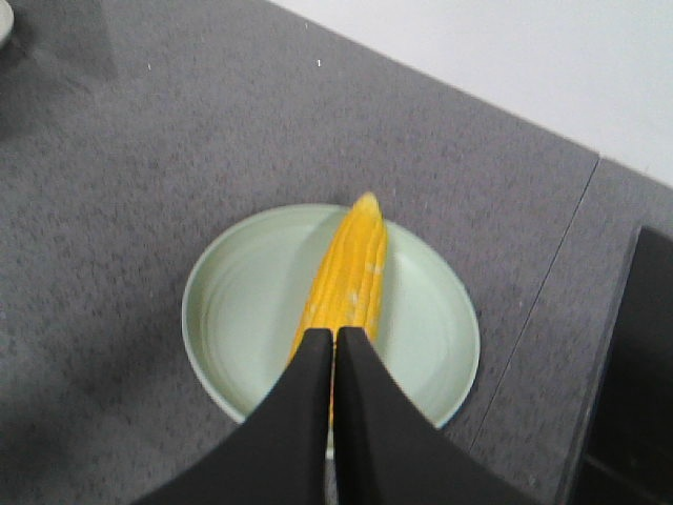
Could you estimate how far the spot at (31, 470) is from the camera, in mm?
274 mm
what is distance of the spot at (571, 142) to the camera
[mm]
597 mm
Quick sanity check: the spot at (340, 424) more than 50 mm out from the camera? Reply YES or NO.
YES
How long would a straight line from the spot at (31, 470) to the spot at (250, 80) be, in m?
0.421 m
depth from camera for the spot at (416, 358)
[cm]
35.3 cm
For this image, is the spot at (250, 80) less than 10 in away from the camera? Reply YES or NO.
NO
